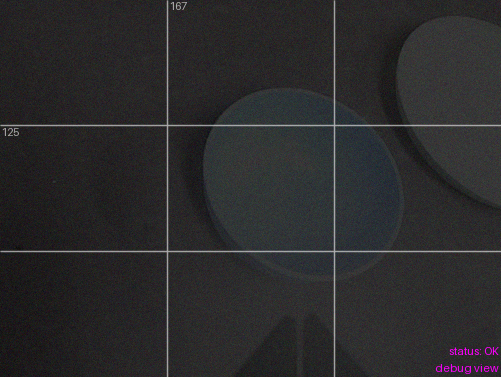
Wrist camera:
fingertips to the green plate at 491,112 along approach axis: 41 centimeters
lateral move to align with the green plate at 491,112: right: 18 centimeters
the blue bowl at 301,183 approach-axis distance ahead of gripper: 27 centimeters
